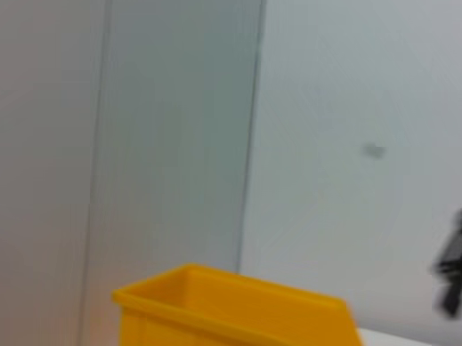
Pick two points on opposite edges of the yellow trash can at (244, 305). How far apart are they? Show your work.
Real size: about 21.8 cm
Opposite edges: (118, 305), (346, 305)
Size in pixels = 346 - 118 = 228 px
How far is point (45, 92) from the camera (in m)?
0.47
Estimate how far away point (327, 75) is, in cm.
85.2
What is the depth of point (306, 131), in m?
0.86
